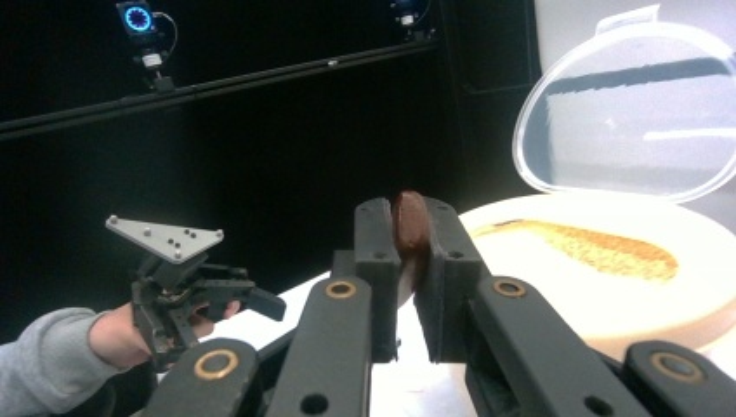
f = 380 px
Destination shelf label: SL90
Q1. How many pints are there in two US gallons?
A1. There are 16 US pints in two US gallons.

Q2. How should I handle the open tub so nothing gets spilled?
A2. Keep it level and steady it by its sides when moving it.

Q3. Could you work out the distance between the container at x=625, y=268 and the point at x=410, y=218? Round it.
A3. 0.25 metres

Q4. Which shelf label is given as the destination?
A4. SL90

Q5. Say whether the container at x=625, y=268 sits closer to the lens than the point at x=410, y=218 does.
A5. no

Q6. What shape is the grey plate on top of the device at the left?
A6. Roughly triangular

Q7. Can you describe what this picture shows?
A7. A dark gripper holds a brownish object near an open, pale round container with some orange-brown contents, while a person's hand on the left holds another gripper-like device with a grey plate on top.

